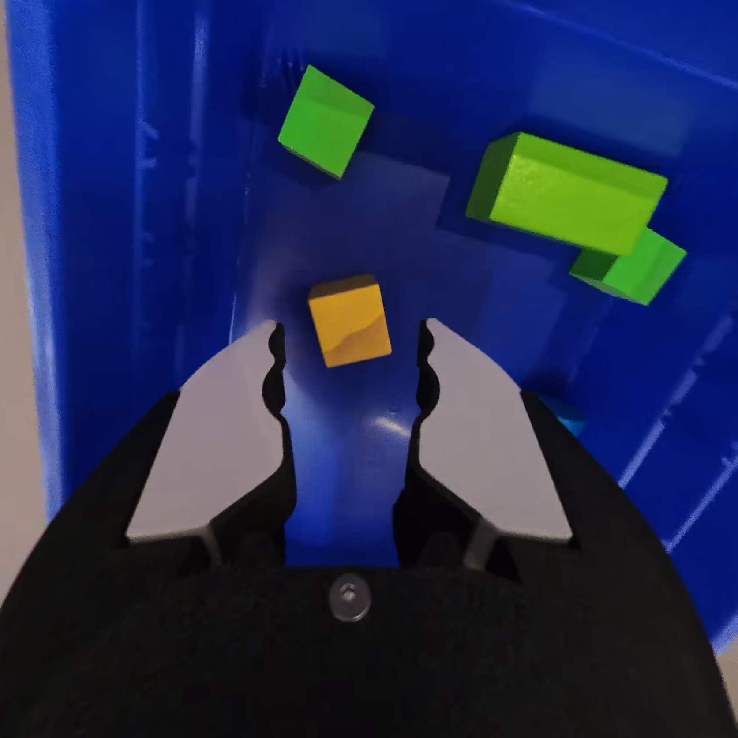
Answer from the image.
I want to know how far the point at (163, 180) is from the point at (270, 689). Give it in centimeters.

10.5 centimeters

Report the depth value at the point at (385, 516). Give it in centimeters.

23.3 centimeters

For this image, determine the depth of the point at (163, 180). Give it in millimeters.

87 millimeters

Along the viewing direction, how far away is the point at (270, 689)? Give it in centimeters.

4.3 centimeters

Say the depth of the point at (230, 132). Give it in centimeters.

11.6 centimeters

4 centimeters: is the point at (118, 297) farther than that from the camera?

yes

